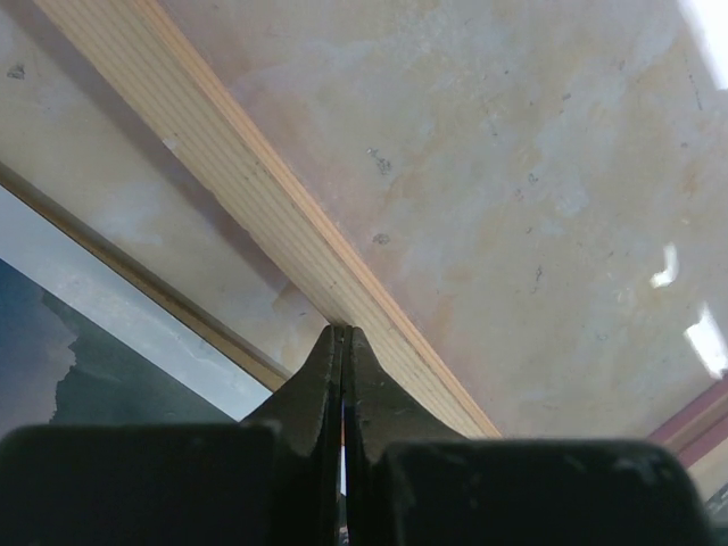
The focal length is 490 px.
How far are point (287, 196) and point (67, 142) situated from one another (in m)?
0.058

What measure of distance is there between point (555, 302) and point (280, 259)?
0.393 ft

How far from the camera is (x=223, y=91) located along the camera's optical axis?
0.418 feet

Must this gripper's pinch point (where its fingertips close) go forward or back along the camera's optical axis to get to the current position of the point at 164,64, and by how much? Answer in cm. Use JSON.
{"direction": "back", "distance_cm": 3.5}

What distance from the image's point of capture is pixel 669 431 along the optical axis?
261 millimetres

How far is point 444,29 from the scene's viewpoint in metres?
0.144

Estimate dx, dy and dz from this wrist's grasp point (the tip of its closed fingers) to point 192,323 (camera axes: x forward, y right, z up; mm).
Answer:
(3, -47, 4)

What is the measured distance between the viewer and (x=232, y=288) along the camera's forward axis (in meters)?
0.153

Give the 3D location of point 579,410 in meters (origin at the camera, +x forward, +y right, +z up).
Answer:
(0.232, 0.100, -0.064)

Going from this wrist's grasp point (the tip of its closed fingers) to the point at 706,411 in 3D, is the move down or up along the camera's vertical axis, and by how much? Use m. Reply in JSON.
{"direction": "down", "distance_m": 0.053}

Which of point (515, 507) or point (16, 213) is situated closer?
point (515, 507)

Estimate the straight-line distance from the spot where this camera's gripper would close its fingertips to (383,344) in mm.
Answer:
14

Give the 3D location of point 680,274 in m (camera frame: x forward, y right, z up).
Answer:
(0.218, 0.138, -0.001)

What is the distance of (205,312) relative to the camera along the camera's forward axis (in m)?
0.153

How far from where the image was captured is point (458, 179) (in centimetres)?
16.4

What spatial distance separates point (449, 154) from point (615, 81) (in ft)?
0.213

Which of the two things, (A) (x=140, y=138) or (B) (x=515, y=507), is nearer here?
(B) (x=515, y=507)

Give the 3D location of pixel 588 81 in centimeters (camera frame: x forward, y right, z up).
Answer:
(16.6, 7.5, 6.4)

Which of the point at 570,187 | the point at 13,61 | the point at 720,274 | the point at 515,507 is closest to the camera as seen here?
the point at 515,507

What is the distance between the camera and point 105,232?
13.4 cm

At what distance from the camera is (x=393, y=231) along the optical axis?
164mm

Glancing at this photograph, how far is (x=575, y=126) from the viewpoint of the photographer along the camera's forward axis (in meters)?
0.171

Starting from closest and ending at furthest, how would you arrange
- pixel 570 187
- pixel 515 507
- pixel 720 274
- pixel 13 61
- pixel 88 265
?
pixel 515 507 → pixel 13 61 → pixel 88 265 → pixel 570 187 → pixel 720 274

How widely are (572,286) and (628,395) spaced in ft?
0.261

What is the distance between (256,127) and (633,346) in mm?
192

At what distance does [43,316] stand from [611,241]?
20.0 cm

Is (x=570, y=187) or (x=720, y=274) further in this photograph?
(x=720, y=274)
